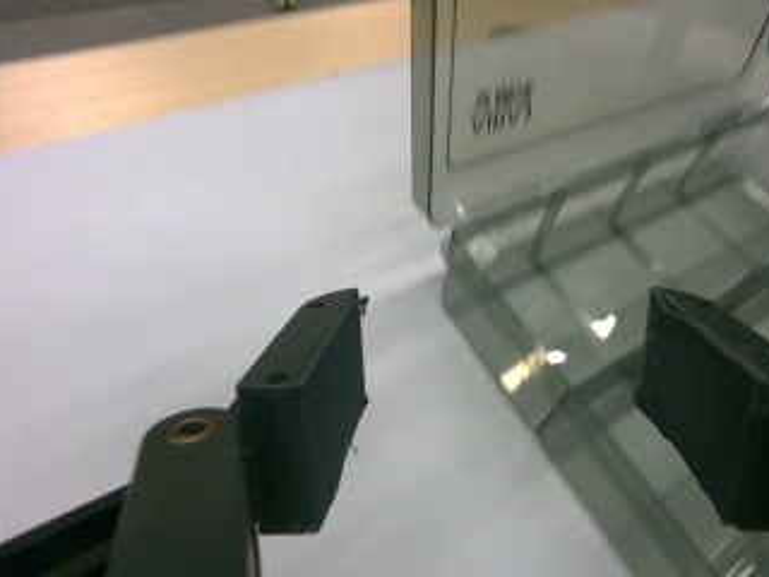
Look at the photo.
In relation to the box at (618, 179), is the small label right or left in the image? left
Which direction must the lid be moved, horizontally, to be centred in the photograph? left
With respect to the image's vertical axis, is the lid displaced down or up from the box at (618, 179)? up
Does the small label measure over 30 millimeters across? no
